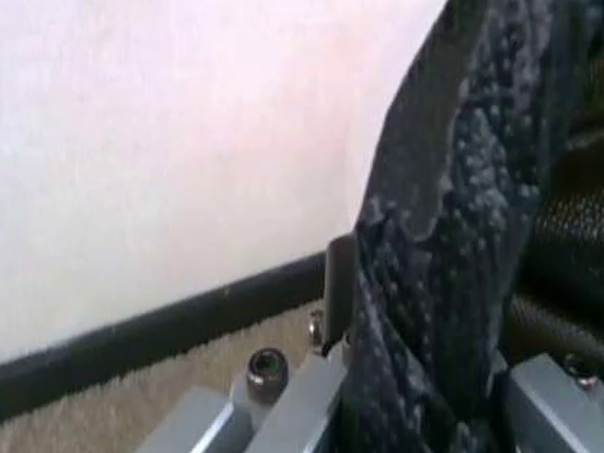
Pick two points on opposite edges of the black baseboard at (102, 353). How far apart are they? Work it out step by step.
Physical span: about 4.3 cm
Opposite edges: (94, 332), (112, 377)
Apparent span = sqrt((112 - 94)^2 + (377 - 332)^2) = 48 px
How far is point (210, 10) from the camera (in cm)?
31.7
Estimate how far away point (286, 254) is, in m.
0.50
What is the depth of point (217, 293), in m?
0.47
